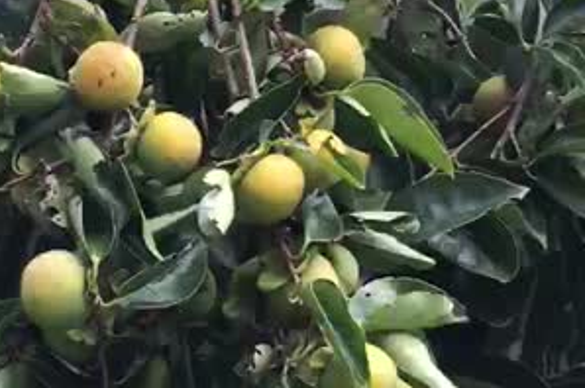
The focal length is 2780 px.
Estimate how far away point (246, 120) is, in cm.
190.8
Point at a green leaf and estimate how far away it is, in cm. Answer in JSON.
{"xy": [454, 200], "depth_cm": 203.6}
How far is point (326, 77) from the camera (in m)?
2.00
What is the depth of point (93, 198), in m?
1.89
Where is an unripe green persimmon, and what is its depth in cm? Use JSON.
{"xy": [55, 291], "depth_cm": 186.3}
